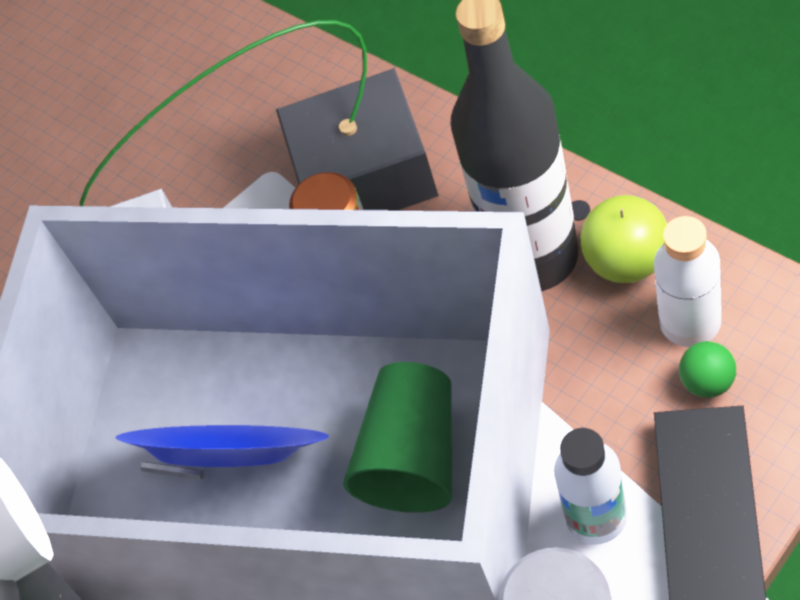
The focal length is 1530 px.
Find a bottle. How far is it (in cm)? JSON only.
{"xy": [590, 487], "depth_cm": 104.1}
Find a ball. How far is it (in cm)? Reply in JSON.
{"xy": [707, 369], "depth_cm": 112.8}
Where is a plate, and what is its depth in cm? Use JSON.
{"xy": [222, 440], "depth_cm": 119.5}
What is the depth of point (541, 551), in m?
1.01
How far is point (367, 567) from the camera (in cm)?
98.6
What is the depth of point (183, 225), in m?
1.13
